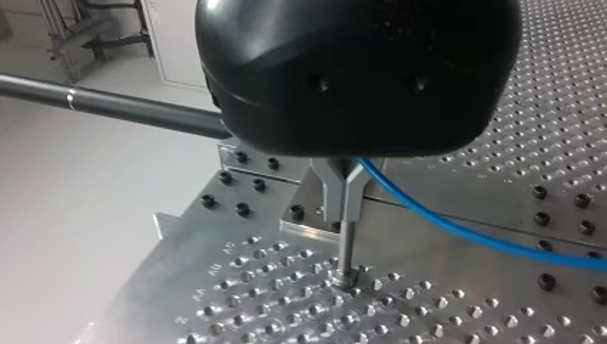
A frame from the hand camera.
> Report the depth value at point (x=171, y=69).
1.87 meters.
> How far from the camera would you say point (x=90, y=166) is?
1.54 meters.
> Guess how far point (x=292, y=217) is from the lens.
0.32 meters.
